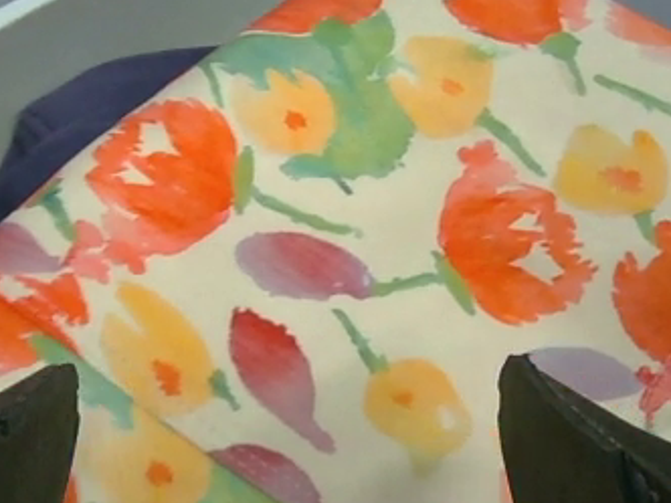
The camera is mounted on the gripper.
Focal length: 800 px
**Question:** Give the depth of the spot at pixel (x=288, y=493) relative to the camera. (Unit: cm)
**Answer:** Estimated at 16.9 cm.

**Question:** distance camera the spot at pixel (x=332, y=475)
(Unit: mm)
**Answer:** I'd say 174 mm.

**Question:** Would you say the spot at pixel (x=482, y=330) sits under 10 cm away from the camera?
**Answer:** No.

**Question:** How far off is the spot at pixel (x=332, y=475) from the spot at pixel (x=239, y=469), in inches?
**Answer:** The distance is about 0.8 in.

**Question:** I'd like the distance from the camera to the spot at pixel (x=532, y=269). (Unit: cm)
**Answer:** About 21.0 cm from the camera.

